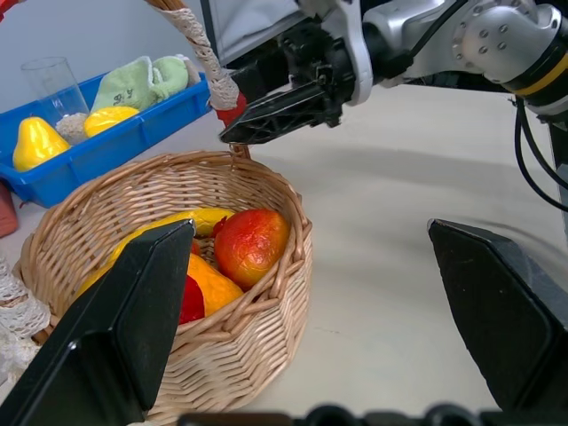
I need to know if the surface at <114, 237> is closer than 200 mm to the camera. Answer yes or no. No.
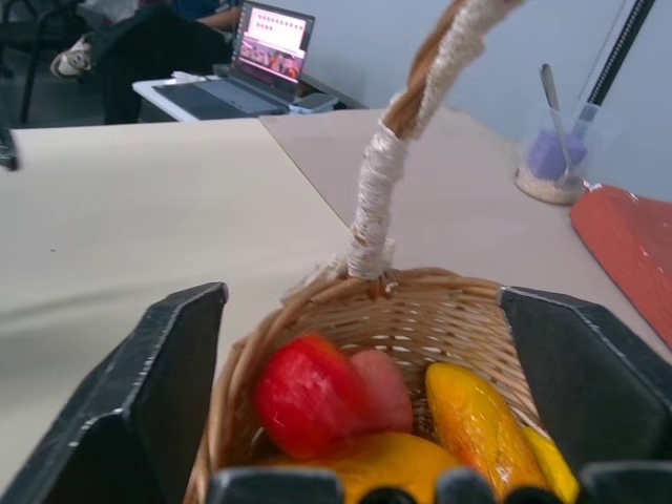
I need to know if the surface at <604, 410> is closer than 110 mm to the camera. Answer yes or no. Yes.
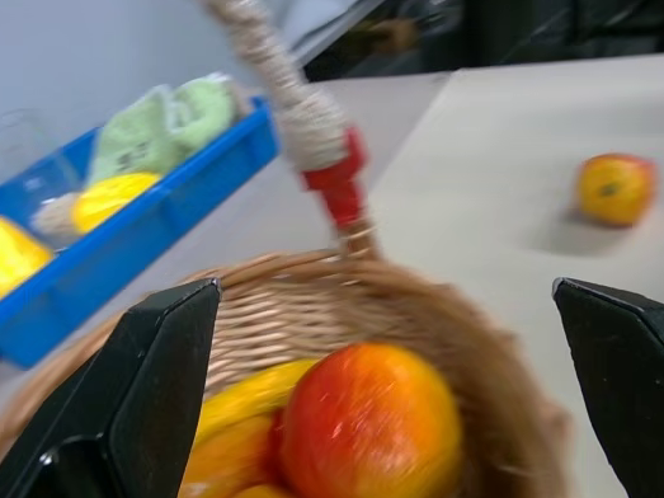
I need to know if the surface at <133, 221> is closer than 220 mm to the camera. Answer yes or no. No.
